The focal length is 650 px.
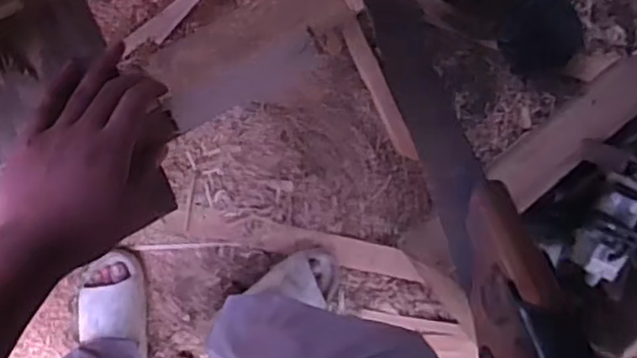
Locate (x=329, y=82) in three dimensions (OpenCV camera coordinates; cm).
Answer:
(1.5, -19.8, 132.0)

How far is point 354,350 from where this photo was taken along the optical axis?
845 mm

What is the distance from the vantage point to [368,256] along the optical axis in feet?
4.53

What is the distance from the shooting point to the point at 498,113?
1.46 m

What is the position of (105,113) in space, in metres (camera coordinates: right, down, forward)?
(-0.163, -0.049, 0.474)

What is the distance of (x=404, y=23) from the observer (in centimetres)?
138.0

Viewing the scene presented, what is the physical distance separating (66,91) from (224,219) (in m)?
0.81

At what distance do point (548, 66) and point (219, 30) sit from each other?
0.75 metres

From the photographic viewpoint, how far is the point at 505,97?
146.3 centimetres

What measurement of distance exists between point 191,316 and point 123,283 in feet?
0.52

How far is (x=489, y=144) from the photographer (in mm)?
1470

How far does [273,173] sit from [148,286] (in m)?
0.34

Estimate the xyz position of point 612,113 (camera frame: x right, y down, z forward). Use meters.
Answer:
(0.500, -0.121, 1.195)

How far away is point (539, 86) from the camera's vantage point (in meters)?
1.48

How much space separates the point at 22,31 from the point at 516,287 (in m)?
0.41

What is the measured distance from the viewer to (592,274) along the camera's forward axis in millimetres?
1157

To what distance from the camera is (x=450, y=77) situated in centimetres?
140.3

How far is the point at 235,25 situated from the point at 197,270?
0.49 m
